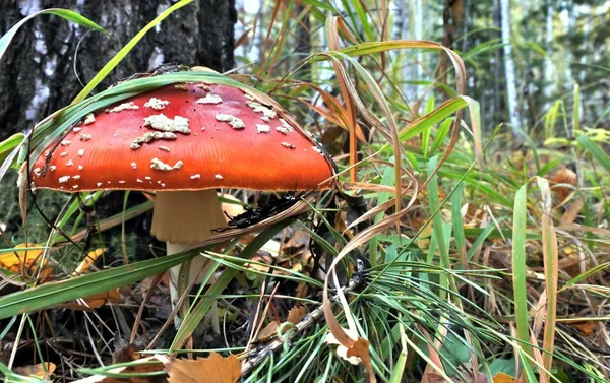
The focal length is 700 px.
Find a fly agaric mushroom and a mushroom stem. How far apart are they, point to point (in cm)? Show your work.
Fly agaric mushroom: pixel (185, 156), depth ≈ 29.3 cm
Mushroom stem: pixel (186, 228), depth ≈ 35.2 cm
Offset in the image plane ≈ 3.4 cm
Depth offset = 35.2 - 29.3 = 5.9 cm
Total distance = sqrt(offset in the image plane^2 + depth offset^2) = sqrt(3.4^2 + 5.9^2) = 6.8 cm
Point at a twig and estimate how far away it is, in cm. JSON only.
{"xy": [293, 333], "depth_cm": 28.7}
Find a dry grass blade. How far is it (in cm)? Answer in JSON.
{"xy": [548, 272], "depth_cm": 29.5}
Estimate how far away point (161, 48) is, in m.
0.456
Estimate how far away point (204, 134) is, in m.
0.303
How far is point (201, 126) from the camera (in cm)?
30.8
